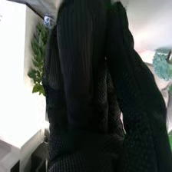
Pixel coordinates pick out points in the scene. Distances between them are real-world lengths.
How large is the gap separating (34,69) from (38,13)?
87.2 cm

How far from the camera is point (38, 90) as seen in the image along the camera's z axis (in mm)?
2443

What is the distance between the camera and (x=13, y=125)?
224.6 cm

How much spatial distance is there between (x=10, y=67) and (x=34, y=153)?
1.487m

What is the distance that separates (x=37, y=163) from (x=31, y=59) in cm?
169.0

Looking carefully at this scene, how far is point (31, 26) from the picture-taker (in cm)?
225.1

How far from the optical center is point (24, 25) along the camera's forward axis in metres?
2.086

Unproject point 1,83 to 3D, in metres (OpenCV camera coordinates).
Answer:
(-2.168, -0.032, 2.184)

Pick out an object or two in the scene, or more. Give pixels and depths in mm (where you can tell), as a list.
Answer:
- leafy plant (38, 57): 2368 mm
- teal bloom (162, 64)

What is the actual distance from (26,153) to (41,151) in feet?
1.311

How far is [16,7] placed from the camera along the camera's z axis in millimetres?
2066

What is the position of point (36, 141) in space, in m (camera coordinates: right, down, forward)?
(-1.562, 0.982, 2.676)

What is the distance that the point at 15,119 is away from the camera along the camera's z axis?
2.233 m

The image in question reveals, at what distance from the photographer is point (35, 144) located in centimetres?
265.1

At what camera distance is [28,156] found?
7.976ft
